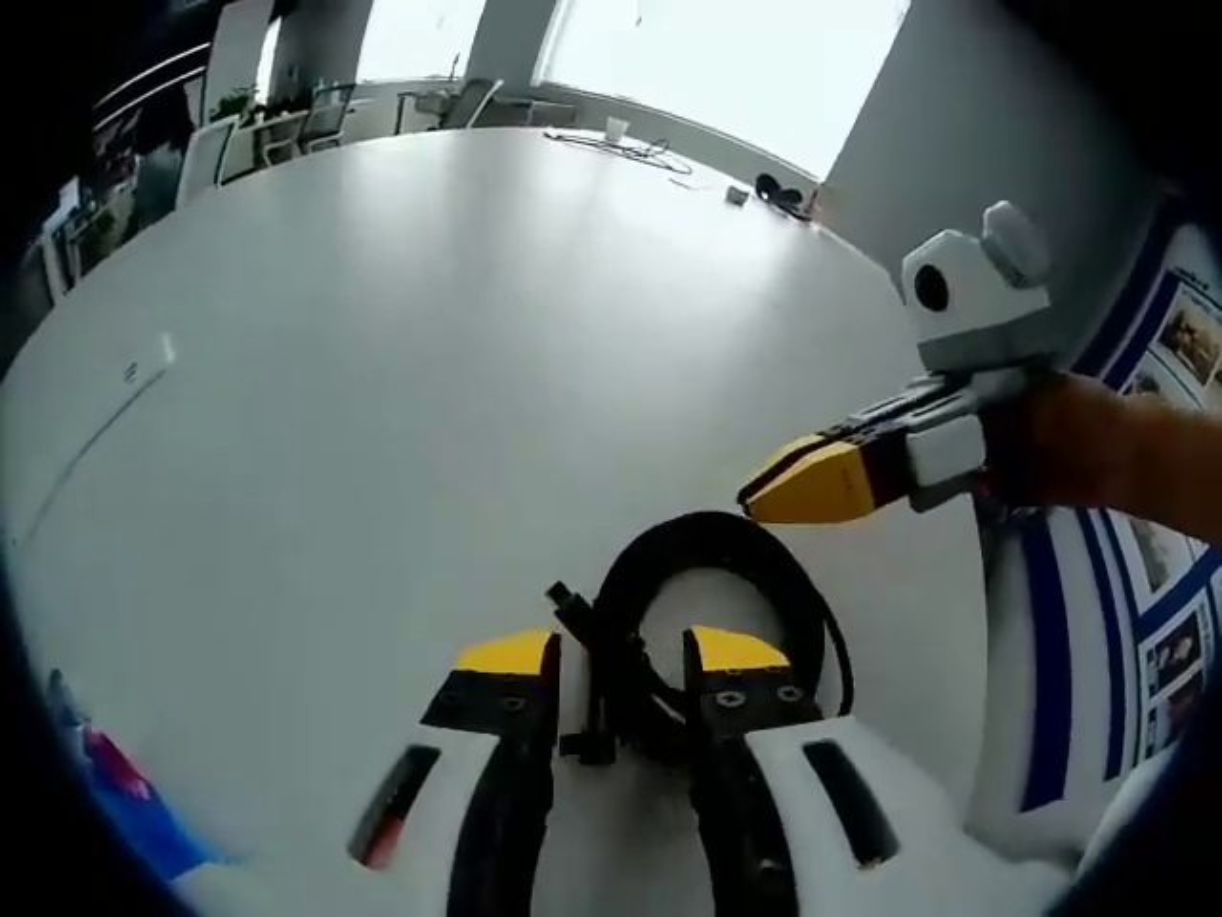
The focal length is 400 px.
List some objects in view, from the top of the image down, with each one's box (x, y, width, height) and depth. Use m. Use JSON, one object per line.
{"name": "black thin cable", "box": [544, 130, 149, 46], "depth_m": 1.024}
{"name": "coiled black cable", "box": [548, 512, 305, 254], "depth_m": 0.107}

